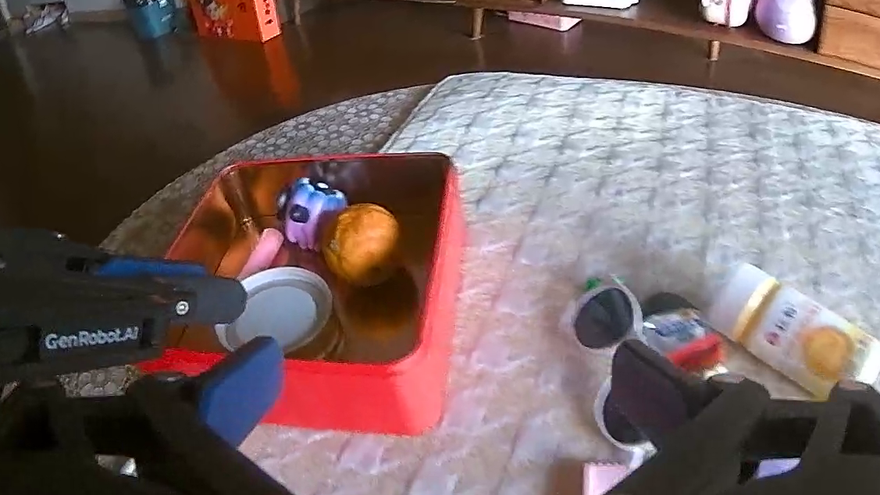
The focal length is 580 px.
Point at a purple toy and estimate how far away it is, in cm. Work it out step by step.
Pixel: (308, 201)
Edges: (287, 240), (324, 183)
Apparent size = sqrt((324 - 287)^2 + (240 - 183)^2) = 68 px
Real size: about 4.7 cm
Distance = focal length * real size / apparent size = 580 * 4.7 / 68 = 40.1 cm
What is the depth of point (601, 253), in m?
0.396
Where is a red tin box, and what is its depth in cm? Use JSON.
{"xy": [386, 373], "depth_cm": 26.4}
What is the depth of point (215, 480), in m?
0.061
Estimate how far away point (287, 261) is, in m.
0.407
